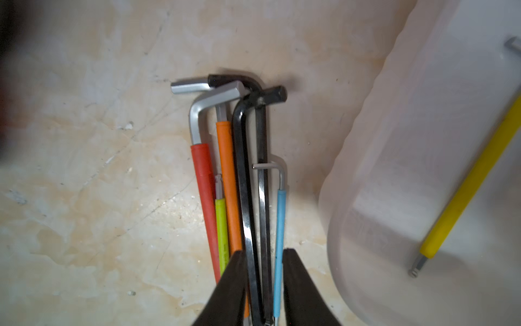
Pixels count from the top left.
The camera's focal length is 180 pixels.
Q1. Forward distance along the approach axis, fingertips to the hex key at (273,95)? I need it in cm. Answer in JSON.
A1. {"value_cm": 7.1}

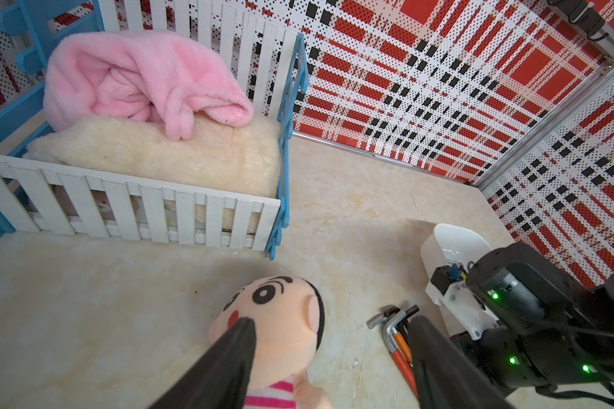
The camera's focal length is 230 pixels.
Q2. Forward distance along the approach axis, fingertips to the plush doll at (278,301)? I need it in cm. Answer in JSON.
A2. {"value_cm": 8.9}

